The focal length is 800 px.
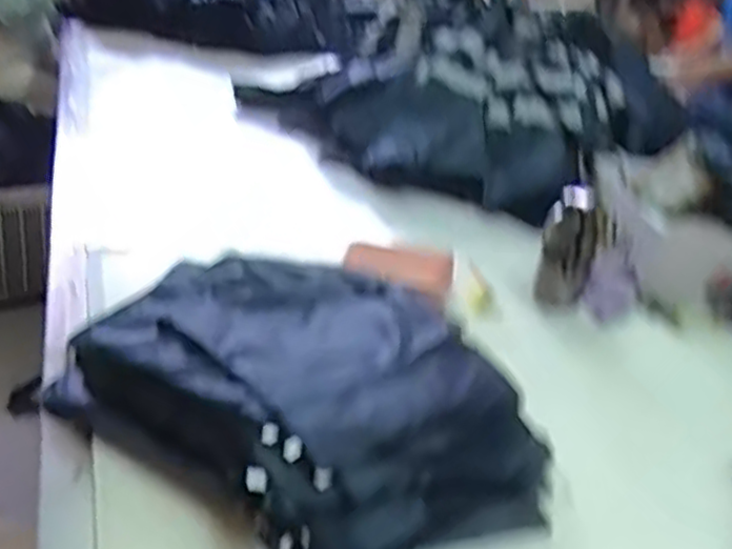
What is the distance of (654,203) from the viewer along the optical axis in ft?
4.498

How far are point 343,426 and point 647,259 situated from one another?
0.755m

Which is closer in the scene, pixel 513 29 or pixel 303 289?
pixel 303 289

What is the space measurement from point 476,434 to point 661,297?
0.589 metres

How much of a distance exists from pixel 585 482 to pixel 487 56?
42.86 inches

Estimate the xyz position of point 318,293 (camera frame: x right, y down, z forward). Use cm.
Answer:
(-5.8, 2.4, 96.9)

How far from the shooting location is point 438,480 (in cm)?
72.3

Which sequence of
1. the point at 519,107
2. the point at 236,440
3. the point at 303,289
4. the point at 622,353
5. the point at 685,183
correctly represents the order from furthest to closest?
the point at 519,107
the point at 685,183
the point at 622,353
the point at 303,289
the point at 236,440

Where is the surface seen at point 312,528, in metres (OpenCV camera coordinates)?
(-0.046, 0.218, 0.683)

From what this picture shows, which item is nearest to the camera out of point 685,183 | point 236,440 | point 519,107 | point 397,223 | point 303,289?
point 236,440

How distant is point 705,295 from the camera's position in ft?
4.053

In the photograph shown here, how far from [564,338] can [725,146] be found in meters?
0.550

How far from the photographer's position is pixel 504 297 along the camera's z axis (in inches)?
47.72

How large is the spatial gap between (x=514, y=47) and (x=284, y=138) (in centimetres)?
56.7

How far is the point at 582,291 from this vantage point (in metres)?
1.209

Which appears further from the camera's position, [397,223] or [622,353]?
[397,223]

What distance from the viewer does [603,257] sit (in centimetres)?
129.3

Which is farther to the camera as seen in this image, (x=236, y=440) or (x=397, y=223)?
(x=397, y=223)

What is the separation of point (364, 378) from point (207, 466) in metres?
0.173

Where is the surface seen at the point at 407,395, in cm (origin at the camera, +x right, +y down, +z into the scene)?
(4.0, 11.8, 77.8)

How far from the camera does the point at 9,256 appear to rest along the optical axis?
2.307 metres

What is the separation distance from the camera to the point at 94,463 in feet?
2.511

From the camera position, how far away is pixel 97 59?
2.104 m
